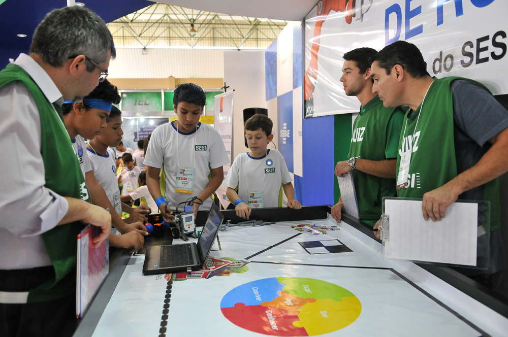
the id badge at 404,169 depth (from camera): 1461 millimeters
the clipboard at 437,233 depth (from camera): 1132 millimeters
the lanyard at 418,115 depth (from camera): 1437 millimeters
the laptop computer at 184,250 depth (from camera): 1474 millimeters
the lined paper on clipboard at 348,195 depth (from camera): 1765 millimeters
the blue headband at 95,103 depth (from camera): 1453 millimeters
